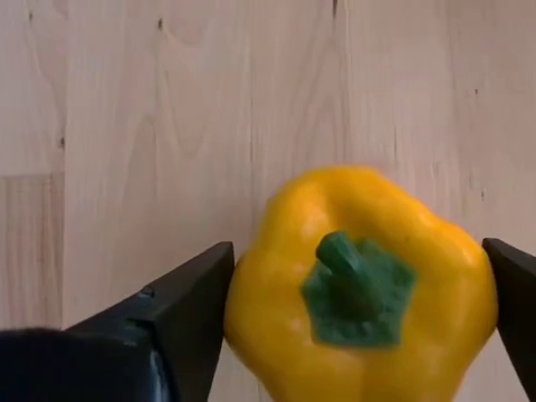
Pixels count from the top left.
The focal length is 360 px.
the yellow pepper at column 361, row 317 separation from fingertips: 1.2 in
